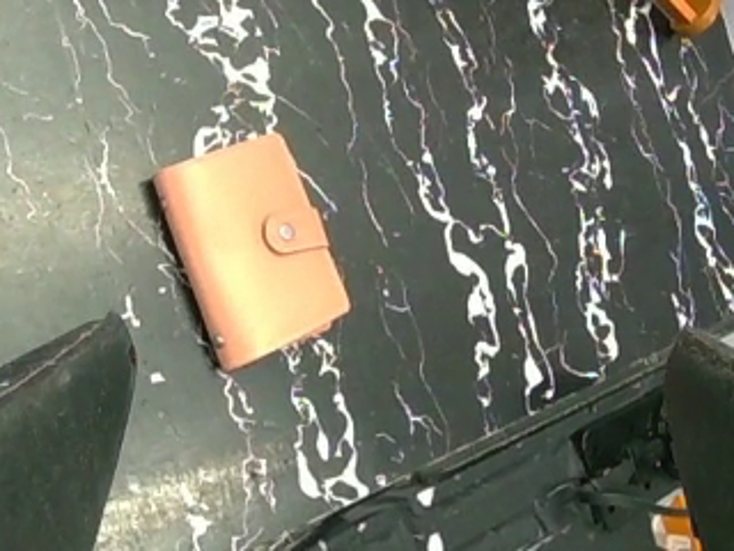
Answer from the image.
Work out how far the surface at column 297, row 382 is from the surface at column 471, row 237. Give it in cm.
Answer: 15.7 cm
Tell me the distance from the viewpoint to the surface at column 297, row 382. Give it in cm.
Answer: 48.8 cm
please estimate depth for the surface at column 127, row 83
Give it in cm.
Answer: 45.6 cm
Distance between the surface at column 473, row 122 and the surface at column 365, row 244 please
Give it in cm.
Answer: 12.6 cm
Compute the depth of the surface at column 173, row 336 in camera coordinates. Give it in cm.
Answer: 45.2 cm
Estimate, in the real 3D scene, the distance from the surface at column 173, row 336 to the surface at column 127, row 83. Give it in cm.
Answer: 12.9 cm
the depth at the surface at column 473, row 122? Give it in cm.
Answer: 58.9 cm
